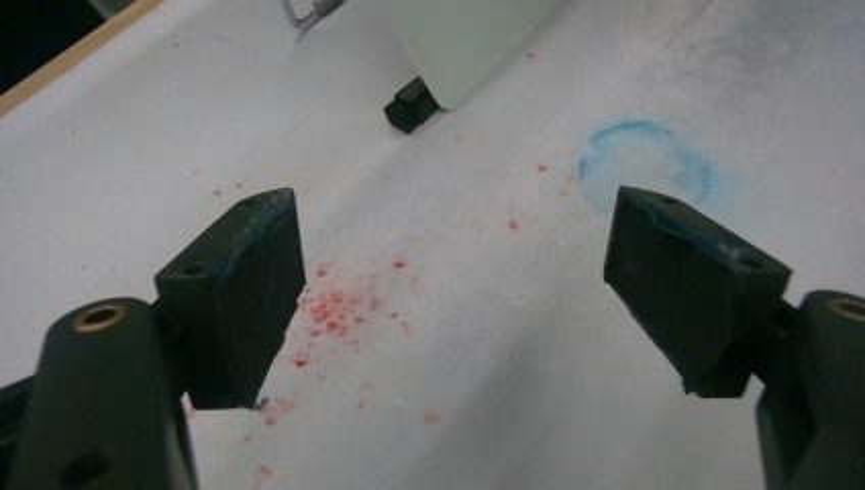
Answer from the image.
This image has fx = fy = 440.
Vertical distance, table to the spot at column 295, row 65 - 0 cm
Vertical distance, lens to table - 14 cm
